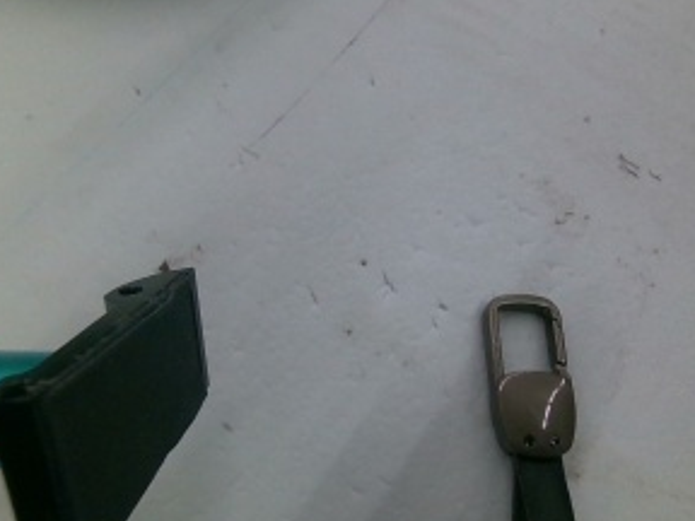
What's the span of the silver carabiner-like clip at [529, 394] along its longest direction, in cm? Approximately 4 cm.
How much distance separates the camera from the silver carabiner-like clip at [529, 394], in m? Close to 0.13 m.
